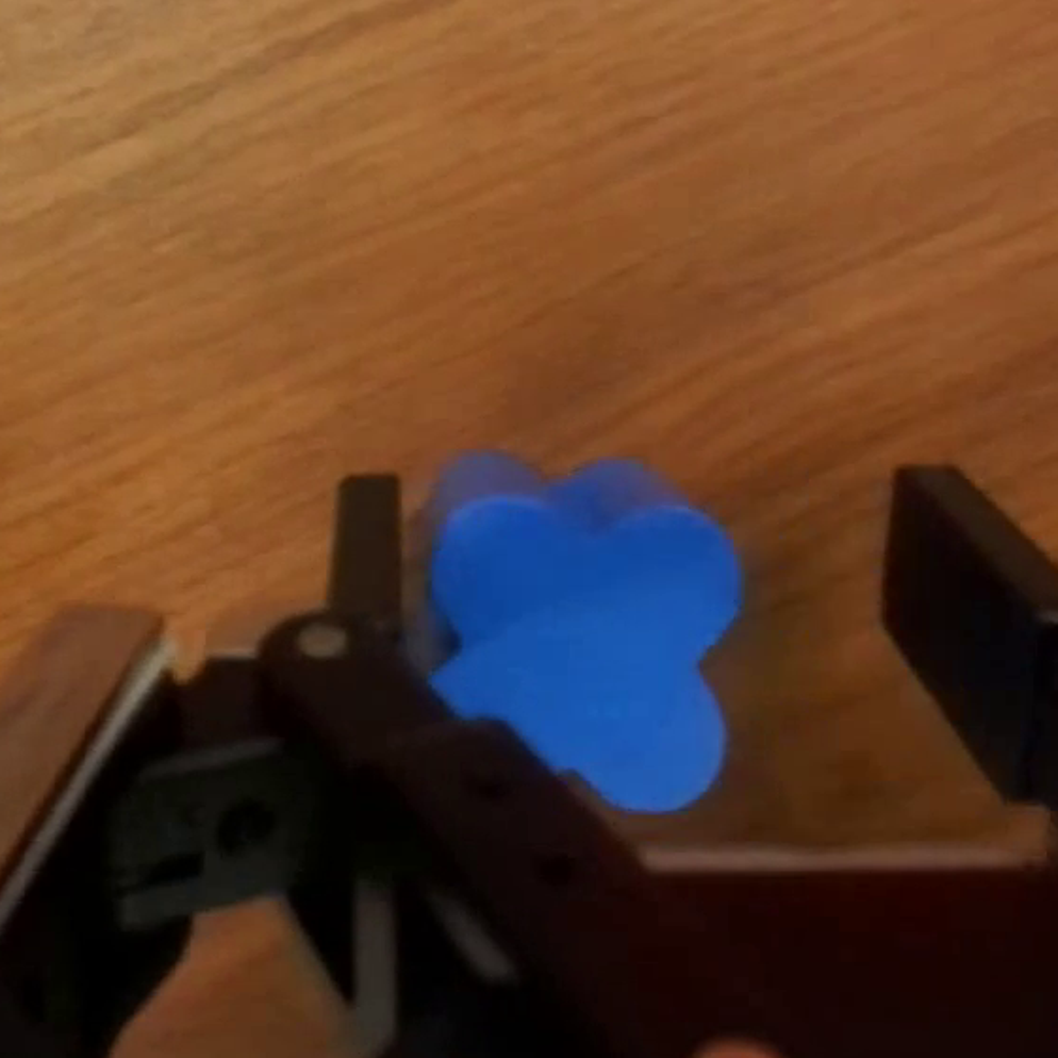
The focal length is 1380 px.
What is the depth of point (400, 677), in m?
0.117
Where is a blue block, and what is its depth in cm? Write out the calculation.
Location: (579, 566)
Edge pixels: (442, 624), (717, 640)
Size in the image = √((717 - 442)² + (640 - 624)²) = 275 px
Real size ≈ 3.1 cm
Depth = focal length × real size / size in the image = 1380 × 3.1 / 275 = 15.6 cm
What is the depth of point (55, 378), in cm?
19.4
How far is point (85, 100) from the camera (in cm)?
19.0
